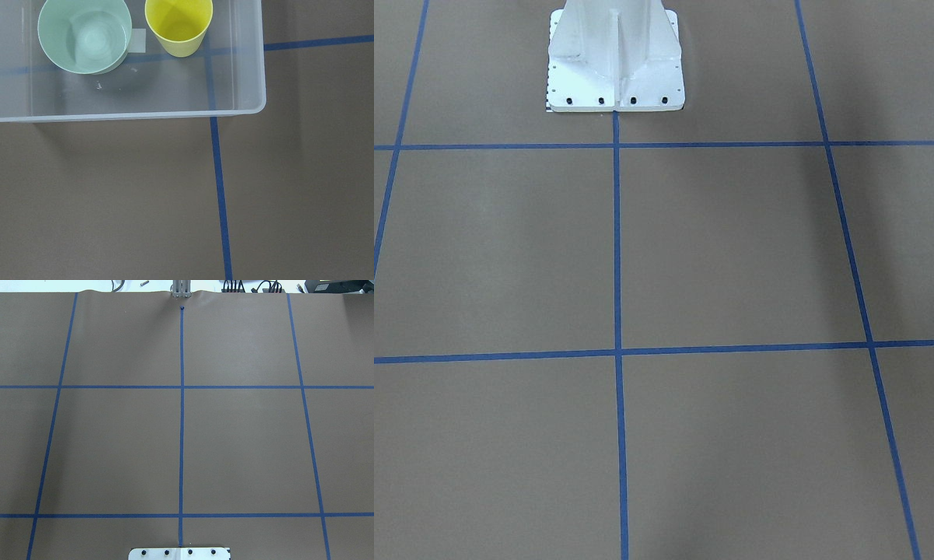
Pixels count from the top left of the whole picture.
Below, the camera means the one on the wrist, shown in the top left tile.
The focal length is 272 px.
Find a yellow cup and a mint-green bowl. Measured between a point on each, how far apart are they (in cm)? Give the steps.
Yellow cup: at (178, 26), depth ≈ 38.7 cm
Mint-green bowl: at (84, 34), depth ≈ 38.7 cm
Difference across the image ≈ 13.4 cm
Depth difference = 38.7 − 38.7 = 0.0 cm
Distance = √(difference across the image² + depth difference²) = √(13.4² + 0.0²) = 13.4 cm
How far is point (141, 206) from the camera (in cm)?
38.4
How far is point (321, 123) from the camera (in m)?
0.39
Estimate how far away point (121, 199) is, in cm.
38.4
